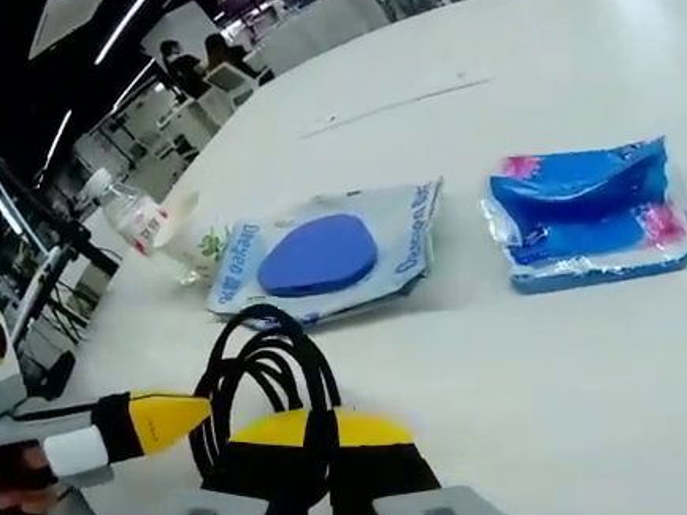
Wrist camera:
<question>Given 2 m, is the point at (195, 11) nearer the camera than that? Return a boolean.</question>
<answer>False</answer>
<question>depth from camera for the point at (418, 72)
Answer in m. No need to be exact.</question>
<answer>0.44</answer>
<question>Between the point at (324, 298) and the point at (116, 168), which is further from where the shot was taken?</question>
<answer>point at (116, 168)</answer>
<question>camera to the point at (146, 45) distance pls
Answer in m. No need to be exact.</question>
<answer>3.97</answer>
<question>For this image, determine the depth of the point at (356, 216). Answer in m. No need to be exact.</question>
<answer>0.27</answer>
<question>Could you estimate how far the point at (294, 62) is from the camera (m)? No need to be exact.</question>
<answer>1.01</answer>
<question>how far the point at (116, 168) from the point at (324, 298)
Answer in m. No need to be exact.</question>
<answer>5.82</answer>
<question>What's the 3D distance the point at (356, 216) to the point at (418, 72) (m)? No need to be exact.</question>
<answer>0.32</answer>
